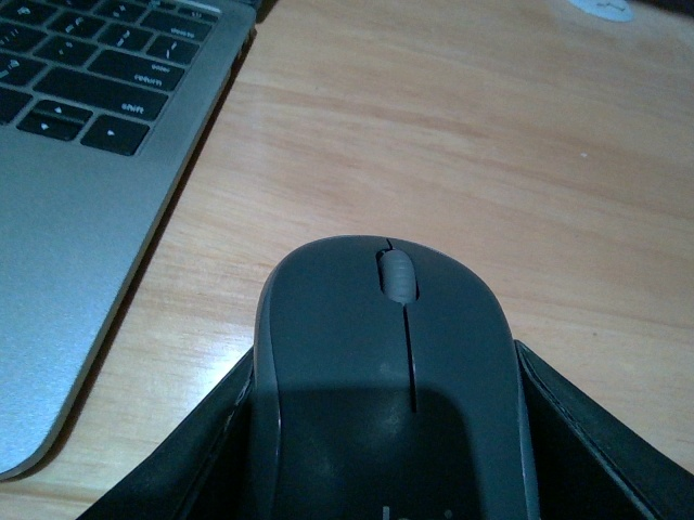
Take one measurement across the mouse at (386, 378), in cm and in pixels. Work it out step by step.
True size ≈ 5.2 cm
Edge pixels: (254, 378), (519, 378)
Size in the image = 519 − 254 = 265 px
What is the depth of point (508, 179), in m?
0.195
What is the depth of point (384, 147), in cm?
18.9
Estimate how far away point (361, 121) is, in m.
0.197
